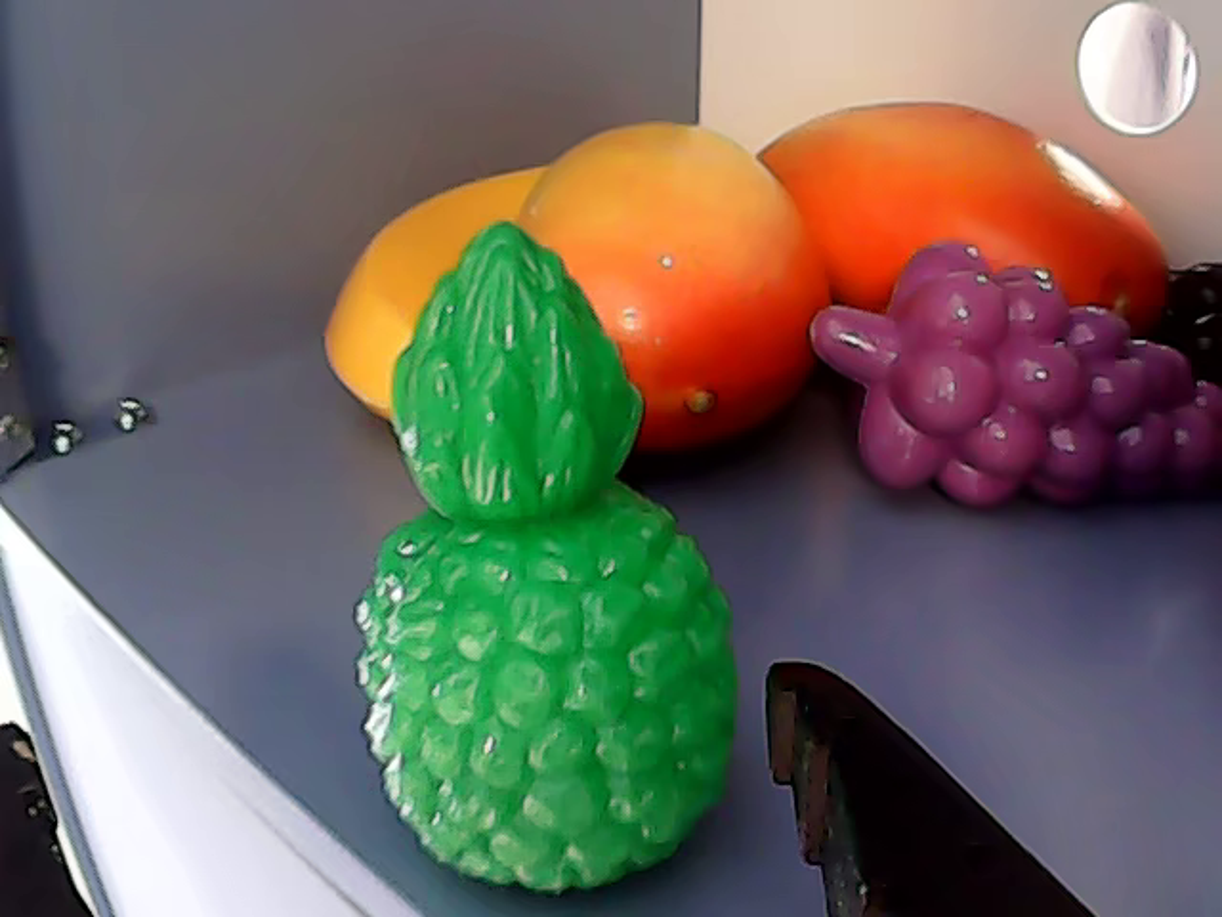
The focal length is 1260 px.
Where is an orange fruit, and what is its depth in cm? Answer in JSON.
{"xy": [669, 268], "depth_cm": 21.7}
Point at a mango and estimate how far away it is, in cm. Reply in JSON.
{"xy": [955, 191], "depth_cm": 26.2}
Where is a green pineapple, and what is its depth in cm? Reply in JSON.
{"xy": [545, 669], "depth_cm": 12.4}
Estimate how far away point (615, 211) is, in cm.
22.6
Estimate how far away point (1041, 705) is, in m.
0.178
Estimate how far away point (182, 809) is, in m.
0.211
